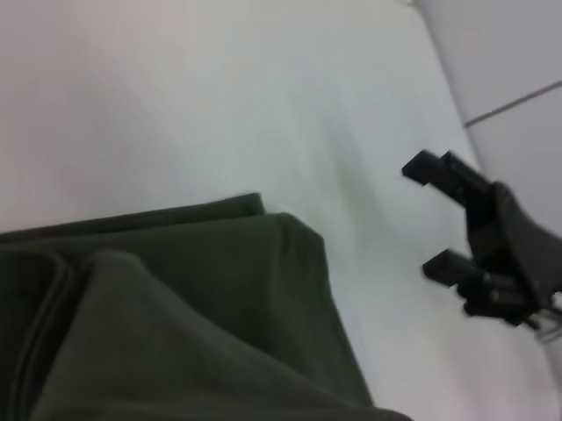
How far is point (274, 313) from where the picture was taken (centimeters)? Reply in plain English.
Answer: The distance between the lens and point (274, 313) is 33.9 cm.
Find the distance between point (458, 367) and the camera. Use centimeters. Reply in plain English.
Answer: The distance between the lens and point (458, 367) is 51.3 cm.
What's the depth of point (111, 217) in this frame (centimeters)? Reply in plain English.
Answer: The estimated depth of point (111, 217) from the camera is 28.5 cm.
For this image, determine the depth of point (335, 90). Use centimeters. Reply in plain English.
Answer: From the lens, point (335, 90) is about 49.9 cm away.
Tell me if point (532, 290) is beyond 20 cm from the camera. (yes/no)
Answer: yes
